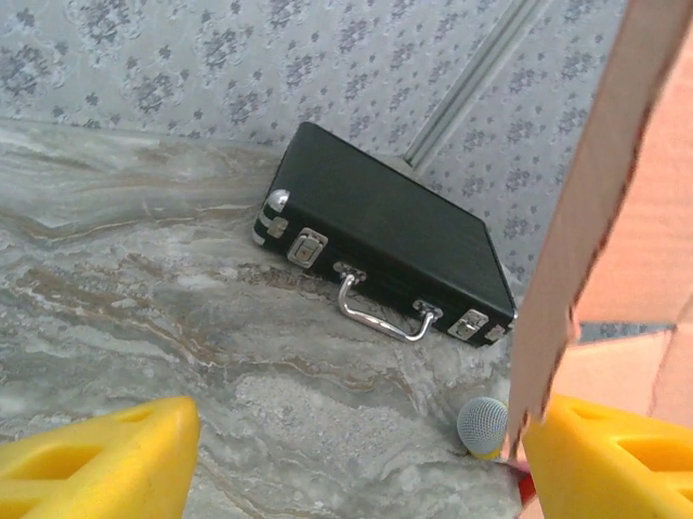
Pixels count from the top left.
| estimated depth of the black case at 390,231 | 444 mm. |
| direct distance the black case at 390,231–the surface at 544,159 | 431 mm. |
| depth excess of the surface at 457,137 over the surface at 330,159 | 343 mm. |
| depth at the surface at 544,159 | 728 mm. |
| which nearer the surface at 79,313 vs the surface at 201,95 | The surface at 79,313. |
| true distance the surface at 2,387 to the surface at 535,177 | 754 mm. |
